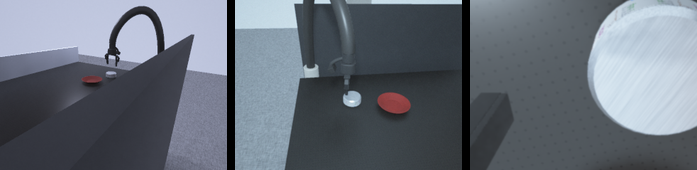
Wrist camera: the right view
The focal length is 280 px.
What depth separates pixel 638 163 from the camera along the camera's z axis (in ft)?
0.774

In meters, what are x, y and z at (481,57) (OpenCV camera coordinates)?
(-0.069, -0.020, 0.203)

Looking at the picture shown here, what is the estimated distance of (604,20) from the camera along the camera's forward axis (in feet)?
0.572

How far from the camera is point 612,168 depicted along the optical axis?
24.3 cm

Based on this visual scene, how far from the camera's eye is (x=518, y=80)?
209mm

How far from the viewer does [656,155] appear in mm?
228

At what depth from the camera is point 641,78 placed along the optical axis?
0.502ft

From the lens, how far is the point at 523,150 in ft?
0.803

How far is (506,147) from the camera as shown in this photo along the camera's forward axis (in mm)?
245

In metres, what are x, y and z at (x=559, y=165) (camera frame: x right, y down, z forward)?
(-0.019, 0.067, 0.249)

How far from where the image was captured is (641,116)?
0.547ft
